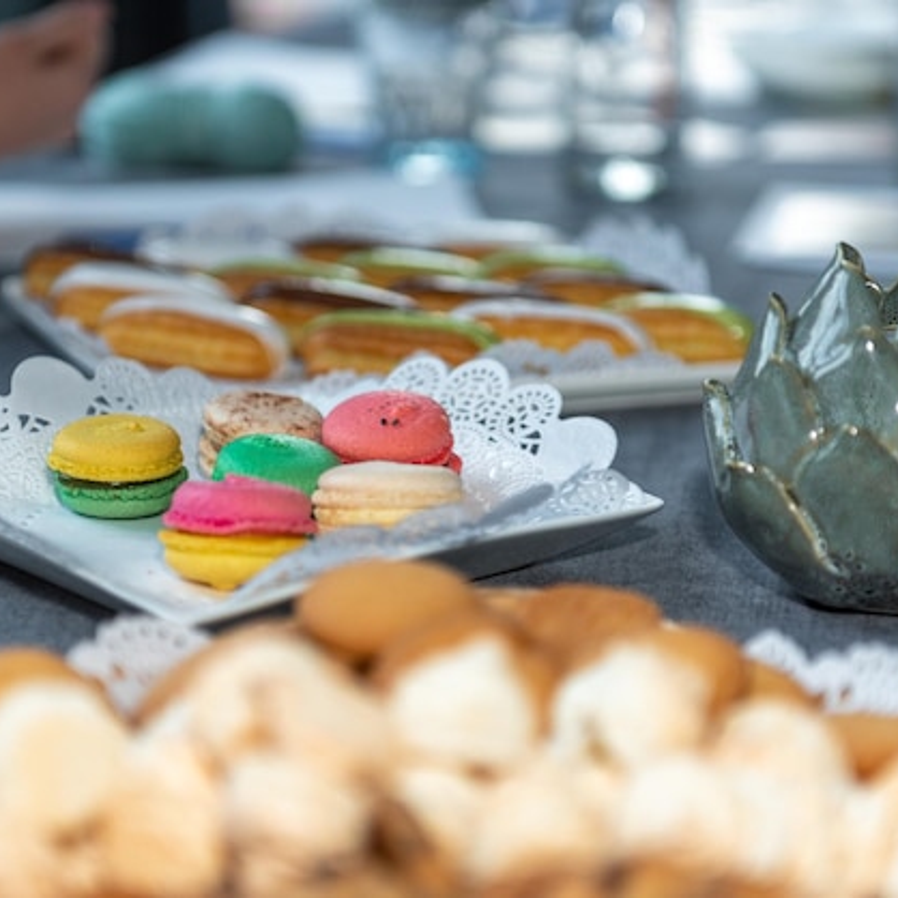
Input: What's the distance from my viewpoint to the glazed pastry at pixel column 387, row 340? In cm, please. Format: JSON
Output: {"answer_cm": 122.3}
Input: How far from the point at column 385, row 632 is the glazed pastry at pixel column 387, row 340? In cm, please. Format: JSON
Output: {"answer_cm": 43.3}
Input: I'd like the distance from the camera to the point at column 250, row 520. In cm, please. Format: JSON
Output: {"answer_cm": 95.7}
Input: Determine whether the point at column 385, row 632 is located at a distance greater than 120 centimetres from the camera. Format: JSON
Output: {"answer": false}
